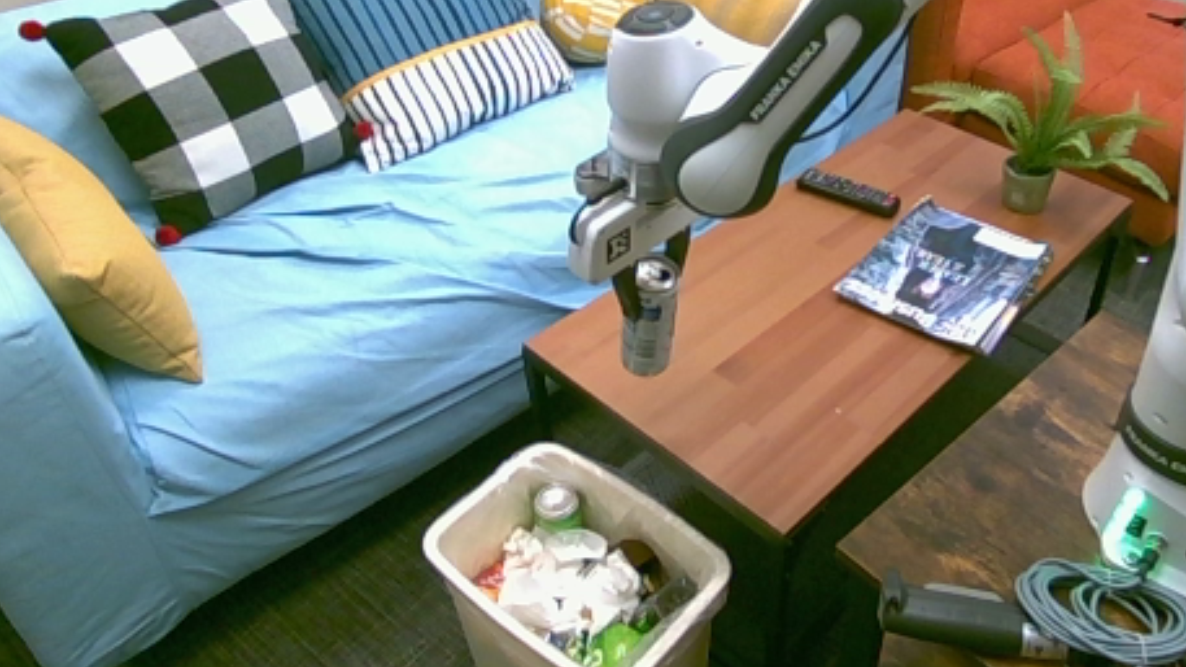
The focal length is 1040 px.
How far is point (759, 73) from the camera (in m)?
0.80
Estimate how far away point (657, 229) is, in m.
1.03
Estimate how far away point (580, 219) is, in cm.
95.5
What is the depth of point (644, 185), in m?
0.97
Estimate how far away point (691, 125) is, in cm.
84.2
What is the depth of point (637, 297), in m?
1.08
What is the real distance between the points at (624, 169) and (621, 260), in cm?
9.7
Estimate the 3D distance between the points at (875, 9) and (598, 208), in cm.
34.2
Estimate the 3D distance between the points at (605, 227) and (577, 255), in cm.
4.5
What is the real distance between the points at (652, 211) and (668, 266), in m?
0.12
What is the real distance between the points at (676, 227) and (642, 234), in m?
0.05
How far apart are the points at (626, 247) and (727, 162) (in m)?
0.22
